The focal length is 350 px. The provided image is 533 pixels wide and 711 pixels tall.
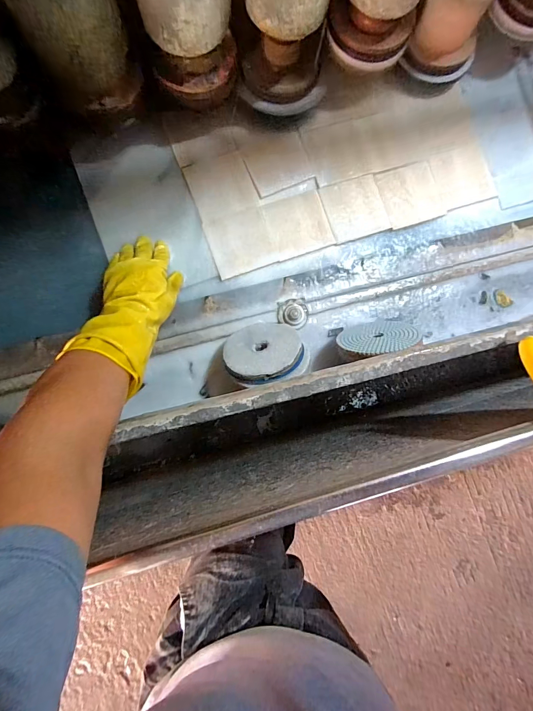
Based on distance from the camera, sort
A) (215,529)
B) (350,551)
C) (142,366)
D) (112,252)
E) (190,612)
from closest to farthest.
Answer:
1. (215,529)
2. (142,366)
3. (190,612)
4. (112,252)
5. (350,551)

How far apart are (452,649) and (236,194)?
4.577ft

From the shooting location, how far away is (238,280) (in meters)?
0.537

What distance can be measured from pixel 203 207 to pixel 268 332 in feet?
0.717

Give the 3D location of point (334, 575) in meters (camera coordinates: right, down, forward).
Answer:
(0.210, 0.677, 1.066)

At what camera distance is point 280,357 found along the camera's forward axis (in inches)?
18.82

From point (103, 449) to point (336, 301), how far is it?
39.7cm

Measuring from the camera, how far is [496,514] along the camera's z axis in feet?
3.701

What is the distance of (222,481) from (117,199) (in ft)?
1.503

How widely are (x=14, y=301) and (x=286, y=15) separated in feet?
1.654

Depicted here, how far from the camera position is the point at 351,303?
0.560 metres

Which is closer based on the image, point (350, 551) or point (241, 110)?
point (241, 110)

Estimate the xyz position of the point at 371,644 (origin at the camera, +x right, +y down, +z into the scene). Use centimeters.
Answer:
(31.5, 86.6, 103.5)

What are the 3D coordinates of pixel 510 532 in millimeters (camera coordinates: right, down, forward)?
(791, 573, 1120)

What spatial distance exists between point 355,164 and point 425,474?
477mm

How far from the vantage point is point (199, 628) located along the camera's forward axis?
1.477ft

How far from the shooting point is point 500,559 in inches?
43.71

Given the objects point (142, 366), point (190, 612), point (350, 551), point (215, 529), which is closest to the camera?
point (215, 529)

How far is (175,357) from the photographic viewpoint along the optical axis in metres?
0.537

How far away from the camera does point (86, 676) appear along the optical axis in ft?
2.977

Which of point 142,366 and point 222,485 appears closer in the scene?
point 142,366

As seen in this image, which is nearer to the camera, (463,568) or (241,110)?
(241,110)

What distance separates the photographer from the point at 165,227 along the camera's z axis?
53.2 centimetres
